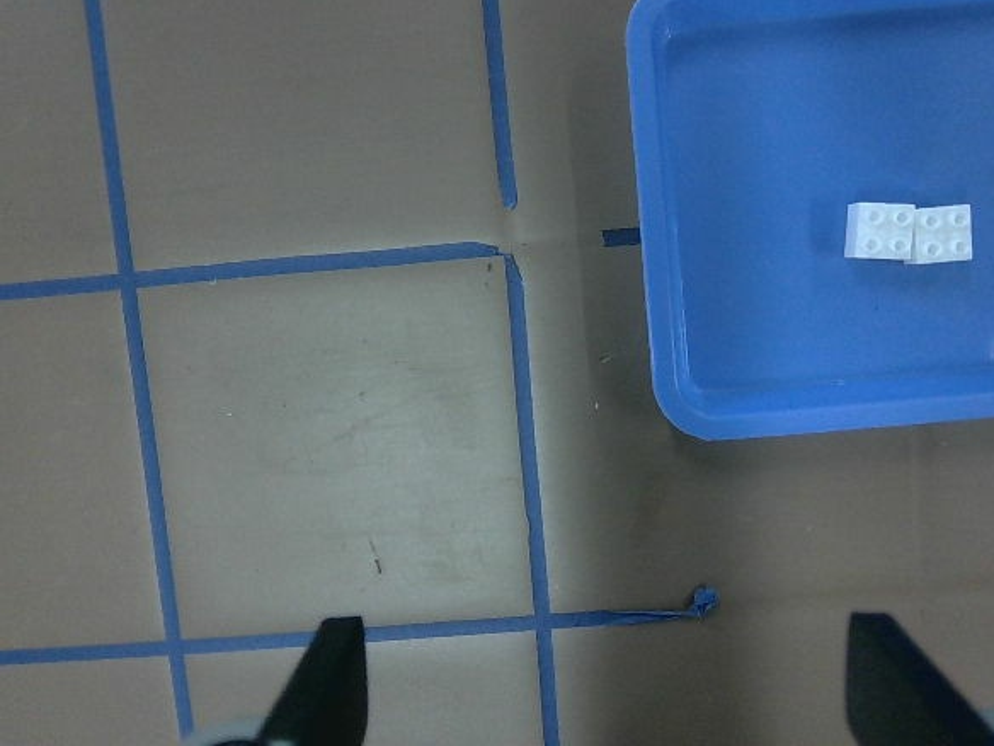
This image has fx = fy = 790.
up or down, gripper frame, gripper line to the blue tray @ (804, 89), how far
Measure in millimeters.
up by 171
up or down, gripper frame, gripper line to the block @ (879, 227), how far
Measure in millimeters.
up by 89
How far does the arm still need to advance before the fingertips are even with the block @ (879, 227) (millimeters)? Number only.
310
tcp to the blue tray along the approach axis, how far
Measure in millimeters. Number only.
333
How far to the side of the end effector does the blue tray lie (millimeters)?
right by 137
